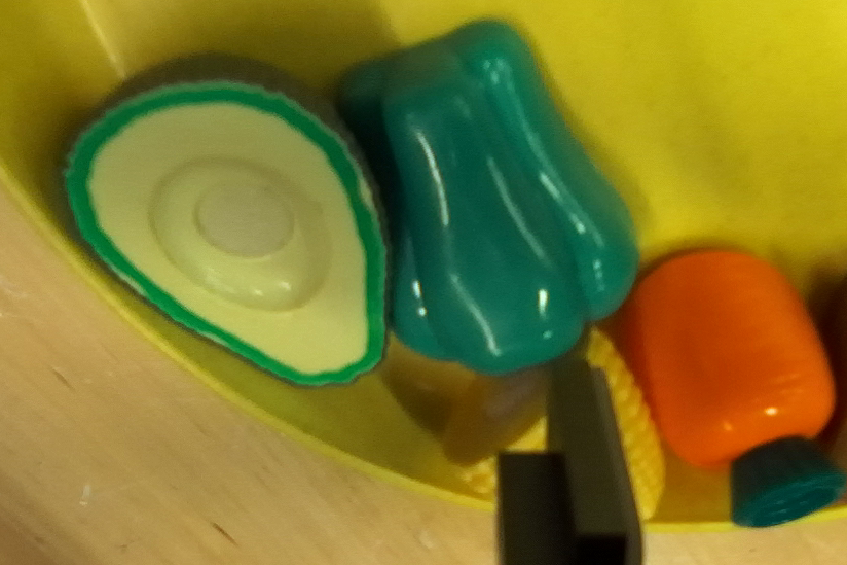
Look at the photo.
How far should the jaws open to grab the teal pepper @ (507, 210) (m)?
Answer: Roughly 0.04 meters.
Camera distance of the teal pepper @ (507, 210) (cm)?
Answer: Roughly 18 centimeters from the viewpoint.
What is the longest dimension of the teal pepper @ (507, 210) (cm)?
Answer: 6 centimeters or so.
